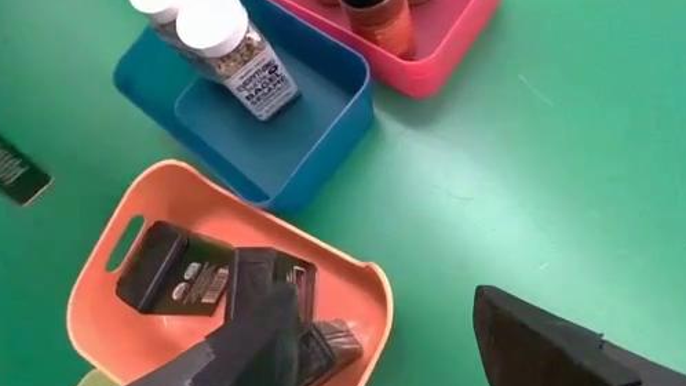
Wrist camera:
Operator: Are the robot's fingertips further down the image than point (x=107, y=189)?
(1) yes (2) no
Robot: 1
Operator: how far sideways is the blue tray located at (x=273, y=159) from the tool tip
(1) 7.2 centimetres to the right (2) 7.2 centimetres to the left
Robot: 2
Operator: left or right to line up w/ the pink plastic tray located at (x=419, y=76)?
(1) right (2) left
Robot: 1
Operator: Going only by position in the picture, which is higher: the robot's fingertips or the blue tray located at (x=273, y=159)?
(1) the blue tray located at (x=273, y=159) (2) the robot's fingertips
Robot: 1
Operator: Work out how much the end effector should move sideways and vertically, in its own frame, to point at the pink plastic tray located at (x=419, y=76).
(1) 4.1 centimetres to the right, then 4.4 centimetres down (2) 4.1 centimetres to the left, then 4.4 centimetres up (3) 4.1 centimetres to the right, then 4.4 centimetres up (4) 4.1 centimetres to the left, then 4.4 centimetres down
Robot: 3
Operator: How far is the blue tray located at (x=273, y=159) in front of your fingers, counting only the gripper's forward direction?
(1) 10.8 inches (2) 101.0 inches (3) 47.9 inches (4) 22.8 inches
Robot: 1
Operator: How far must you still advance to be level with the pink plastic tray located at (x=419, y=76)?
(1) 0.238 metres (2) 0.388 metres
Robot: 1
